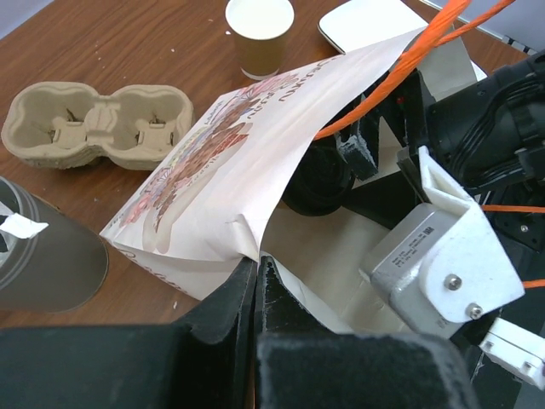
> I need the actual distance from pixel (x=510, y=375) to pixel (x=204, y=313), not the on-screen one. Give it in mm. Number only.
437
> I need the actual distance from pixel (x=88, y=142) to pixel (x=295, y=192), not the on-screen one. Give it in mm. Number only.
270
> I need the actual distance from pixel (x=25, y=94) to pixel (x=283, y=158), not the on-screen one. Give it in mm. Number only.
414
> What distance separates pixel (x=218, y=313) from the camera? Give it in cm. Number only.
8
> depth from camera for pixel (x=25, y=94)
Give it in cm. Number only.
40
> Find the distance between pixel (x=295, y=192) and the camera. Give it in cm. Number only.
26
